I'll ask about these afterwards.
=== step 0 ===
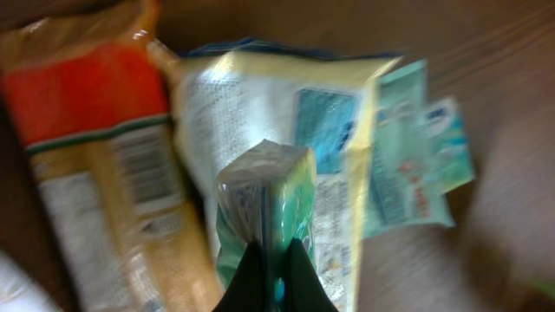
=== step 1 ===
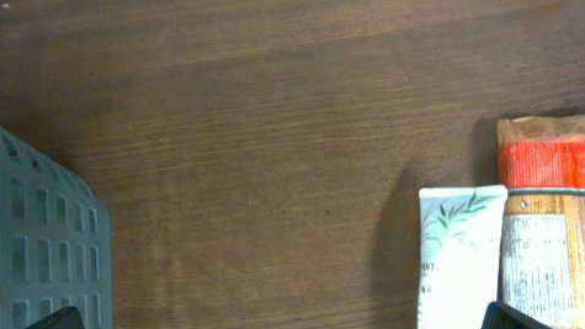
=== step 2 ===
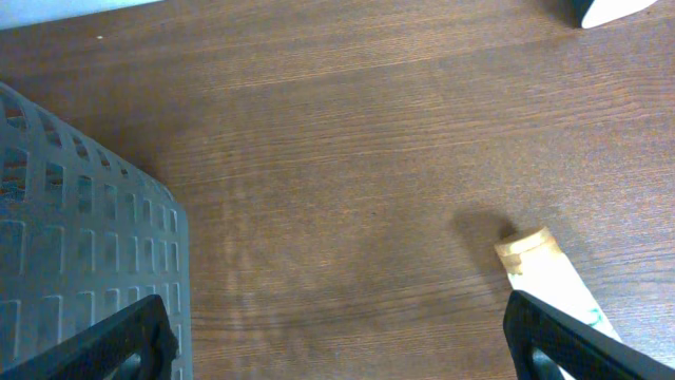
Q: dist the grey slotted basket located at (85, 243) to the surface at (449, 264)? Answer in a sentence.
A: I'd say 29.9 cm.
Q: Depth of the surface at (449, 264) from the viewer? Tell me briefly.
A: Around 34.0 cm.
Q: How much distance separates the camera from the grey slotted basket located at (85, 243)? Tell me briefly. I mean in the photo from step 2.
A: Maybe 20.6 cm.
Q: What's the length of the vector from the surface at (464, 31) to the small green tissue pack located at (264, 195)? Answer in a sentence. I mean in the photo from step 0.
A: I'd say 26.5 cm.
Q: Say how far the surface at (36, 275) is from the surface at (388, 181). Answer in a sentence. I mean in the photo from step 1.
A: That's roughly 27.9 cm.
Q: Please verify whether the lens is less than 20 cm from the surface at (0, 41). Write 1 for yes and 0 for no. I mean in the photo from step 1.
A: 0
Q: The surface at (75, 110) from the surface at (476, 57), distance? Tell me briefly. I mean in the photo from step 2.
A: Just about 49.4 cm.
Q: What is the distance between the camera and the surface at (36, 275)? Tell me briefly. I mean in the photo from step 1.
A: Roughly 24.0 cm from the viewpoint.
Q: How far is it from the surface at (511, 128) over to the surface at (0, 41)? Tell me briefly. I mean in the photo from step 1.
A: Somewhere around 53.0 cm.
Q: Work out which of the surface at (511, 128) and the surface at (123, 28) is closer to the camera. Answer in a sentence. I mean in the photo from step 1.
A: The surface at (511, 128) is the nearer one.
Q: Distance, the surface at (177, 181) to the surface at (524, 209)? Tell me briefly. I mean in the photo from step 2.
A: Around 37.7 cm, point to point.
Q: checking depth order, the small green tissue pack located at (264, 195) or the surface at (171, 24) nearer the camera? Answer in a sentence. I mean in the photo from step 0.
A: Pretty sure it's the small green tissue pack located at (264, 195).
